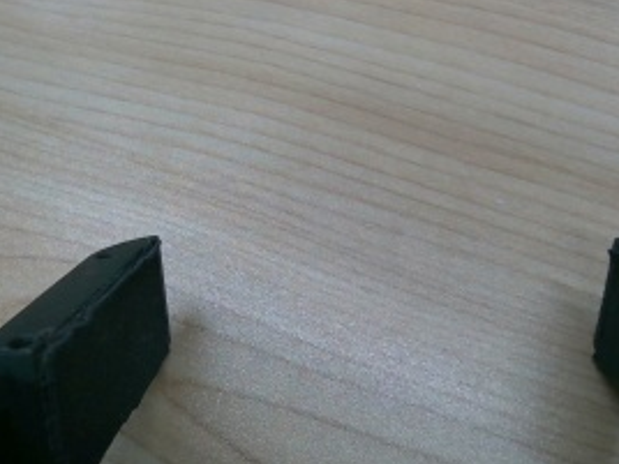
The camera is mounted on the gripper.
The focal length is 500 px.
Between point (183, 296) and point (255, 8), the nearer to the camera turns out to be point (183, 296).
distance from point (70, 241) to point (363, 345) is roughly 2.8 inches
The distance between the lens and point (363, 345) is 4.0 inches.
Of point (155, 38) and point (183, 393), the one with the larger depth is point (155, 38).
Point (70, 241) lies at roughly 4.6 inches from the camera.
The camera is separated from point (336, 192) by 4.7 inches.
